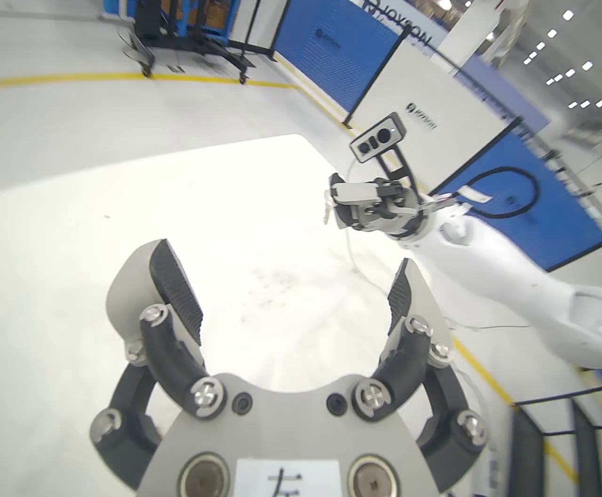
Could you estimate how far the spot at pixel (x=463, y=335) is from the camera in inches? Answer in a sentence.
It's roughly 69.2 in from the lens.
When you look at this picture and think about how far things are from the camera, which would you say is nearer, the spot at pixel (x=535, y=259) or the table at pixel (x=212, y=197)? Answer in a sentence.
Pretty sure it's the table at pixel (x=212, y=197).
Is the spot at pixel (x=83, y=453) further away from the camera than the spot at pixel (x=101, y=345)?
No
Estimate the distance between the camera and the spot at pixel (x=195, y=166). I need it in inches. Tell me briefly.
About 16.7 in.
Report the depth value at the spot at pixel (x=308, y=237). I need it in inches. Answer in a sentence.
The depth is 18.7 in.
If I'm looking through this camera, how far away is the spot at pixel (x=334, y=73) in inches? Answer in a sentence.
Its depth is about 102.1 in.
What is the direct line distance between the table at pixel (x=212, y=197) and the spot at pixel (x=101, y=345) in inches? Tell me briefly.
About 10.6 in, straight-line.
